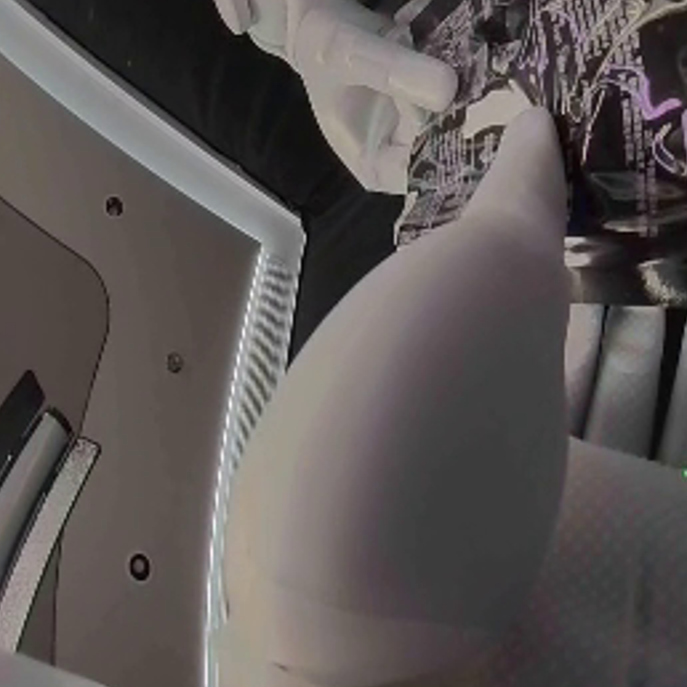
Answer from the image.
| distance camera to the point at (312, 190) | 155 cm |
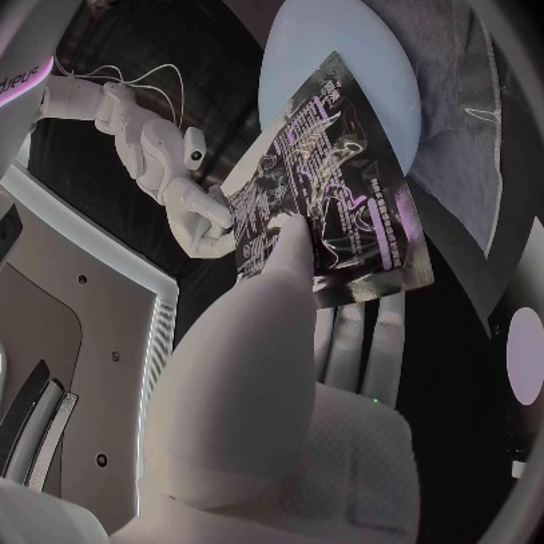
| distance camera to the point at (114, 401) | 76 cm |
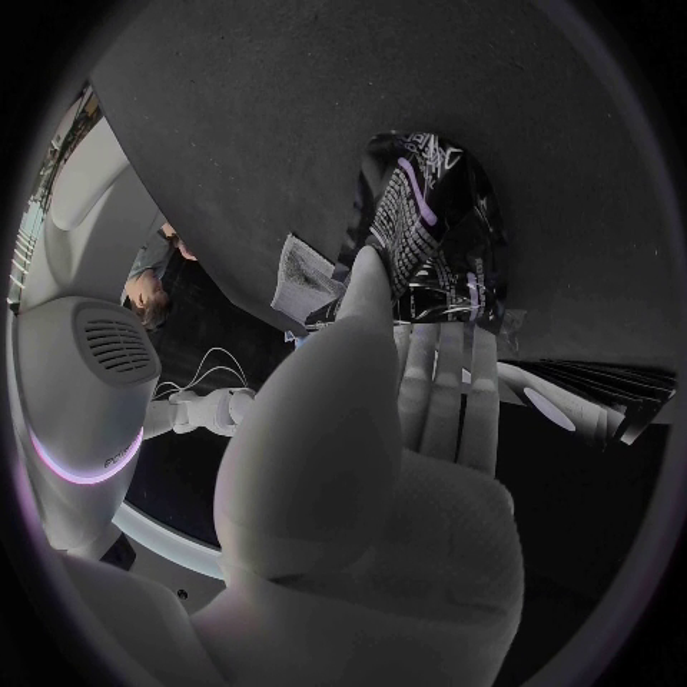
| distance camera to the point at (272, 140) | 7 cm |
